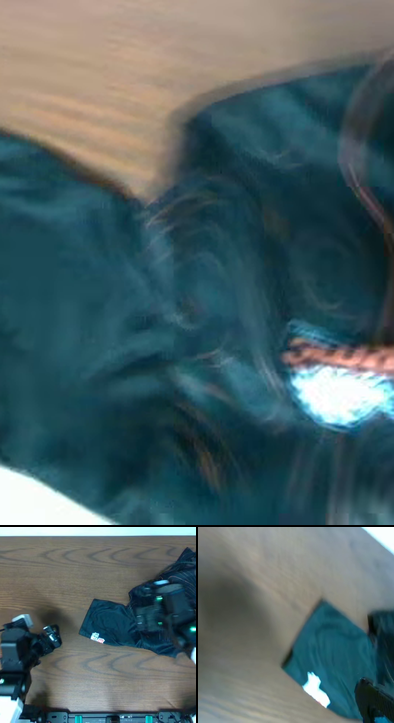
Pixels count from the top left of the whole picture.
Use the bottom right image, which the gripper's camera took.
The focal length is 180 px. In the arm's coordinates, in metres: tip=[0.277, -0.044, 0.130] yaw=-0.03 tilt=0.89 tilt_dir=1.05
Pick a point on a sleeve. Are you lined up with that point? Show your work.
Sleeve: pixel (331, 652)
Spot straight below the gripper: (211, 682)
Error right in the image ~ 0.207 m
Error up in the image ~ 0.054 m
Image right, in the arm's axes = (cos(yaw), sin(yaw)) = (cos(-0.03), sin(-0.03)) = (1.000, -0.030)
Image up, in the arm's axes = (-sin(yaw), cos(yaw)) = (0.030, 1.000)
Move = error right * image right + error up * image up = 0.207 * (1.000, -0.030) + 0.054 * (0.030, 1.000) = (0.209, 0.048) m
Target = tip + move = (0.277, -0.044) + (0.209, 0.048) = (0.486, 0.004) m
Length of the move = sqrt(0.209**2 + 0.048**2) = 0.214 m
Lined up (within 0.02 m)? 0.214 >= 0.02, so no
